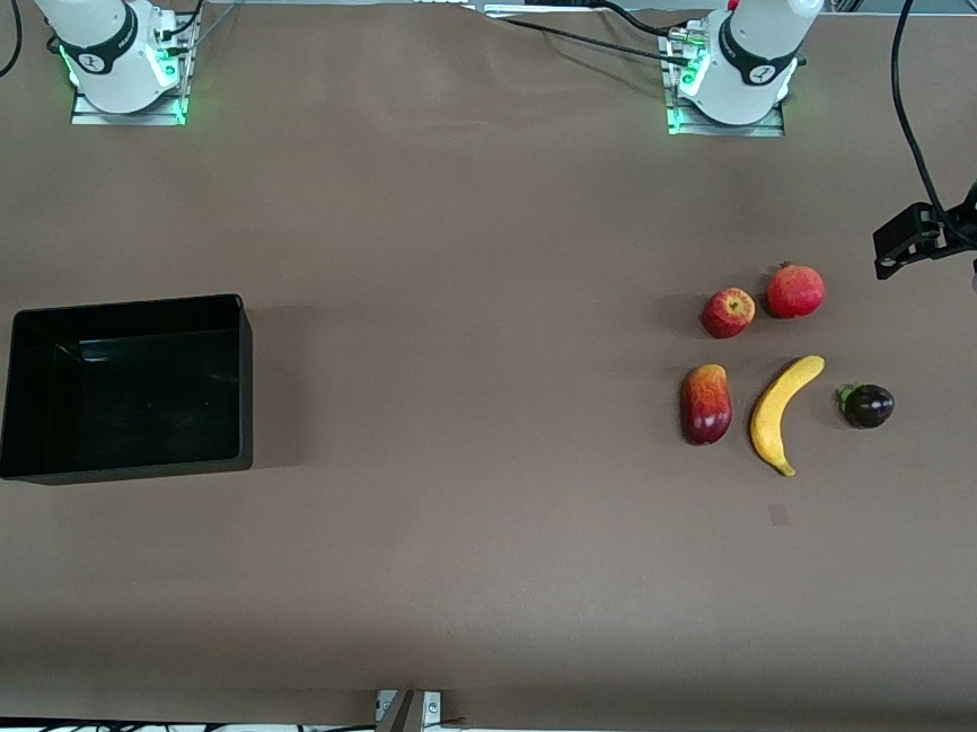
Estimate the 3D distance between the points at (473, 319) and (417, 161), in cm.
29.3
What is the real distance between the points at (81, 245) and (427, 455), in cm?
65.3
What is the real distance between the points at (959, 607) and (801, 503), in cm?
23.8
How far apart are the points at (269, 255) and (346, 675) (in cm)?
64.1
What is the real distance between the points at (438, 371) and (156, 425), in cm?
42.5
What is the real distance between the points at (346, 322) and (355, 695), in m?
0.534
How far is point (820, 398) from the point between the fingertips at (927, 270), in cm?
44.3
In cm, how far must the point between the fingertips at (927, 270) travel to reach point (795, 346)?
44.7
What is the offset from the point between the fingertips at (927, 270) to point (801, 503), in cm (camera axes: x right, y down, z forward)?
6.3, 28.3, 35.4
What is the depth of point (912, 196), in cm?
121.4
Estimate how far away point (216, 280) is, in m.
1.164
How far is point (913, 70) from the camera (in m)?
1.293
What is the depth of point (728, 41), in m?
1.151
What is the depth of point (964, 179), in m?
1.228
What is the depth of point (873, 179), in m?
1.217
